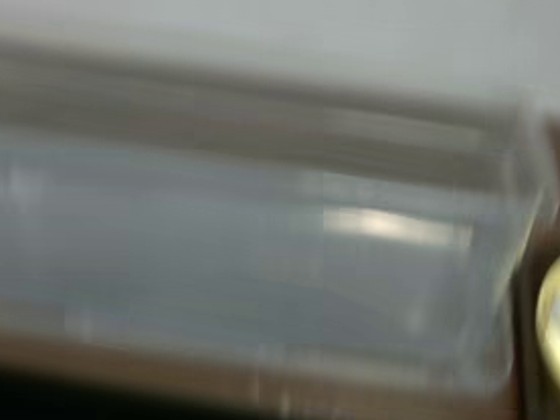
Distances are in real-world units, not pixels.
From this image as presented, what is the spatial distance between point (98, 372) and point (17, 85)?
187mm

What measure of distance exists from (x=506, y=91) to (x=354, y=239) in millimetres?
258

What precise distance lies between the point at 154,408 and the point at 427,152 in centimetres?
32.4

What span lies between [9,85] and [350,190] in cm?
23.9

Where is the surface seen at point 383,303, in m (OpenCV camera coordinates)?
(0.056, 0.050, 0.346)

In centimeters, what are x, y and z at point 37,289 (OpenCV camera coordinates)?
(-11.8, 4.0, 34.8)

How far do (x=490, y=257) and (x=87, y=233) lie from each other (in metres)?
0.232

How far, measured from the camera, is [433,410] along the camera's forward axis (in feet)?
0.946

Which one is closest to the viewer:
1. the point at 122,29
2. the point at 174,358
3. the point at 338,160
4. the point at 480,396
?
the point at 480,396

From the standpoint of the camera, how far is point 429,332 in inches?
12.86

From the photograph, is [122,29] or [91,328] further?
[122,29]

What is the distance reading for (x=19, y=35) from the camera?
2.078 ft

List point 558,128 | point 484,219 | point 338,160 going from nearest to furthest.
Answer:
point 484,219
point 338,160
point 558,128

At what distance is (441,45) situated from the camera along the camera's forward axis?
55.7cm

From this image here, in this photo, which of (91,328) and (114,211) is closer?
(91,328)

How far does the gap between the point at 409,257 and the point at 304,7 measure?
10.81 inches

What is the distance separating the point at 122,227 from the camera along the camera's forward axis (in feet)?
1.315

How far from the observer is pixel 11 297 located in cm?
34.2

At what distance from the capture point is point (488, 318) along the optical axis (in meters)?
0.295

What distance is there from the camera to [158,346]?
12.54 inches

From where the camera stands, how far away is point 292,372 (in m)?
0.308

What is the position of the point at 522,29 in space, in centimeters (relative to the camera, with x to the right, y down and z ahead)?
(20.3, -15.2, 53.4)

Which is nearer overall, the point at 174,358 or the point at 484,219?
the point at 484,219
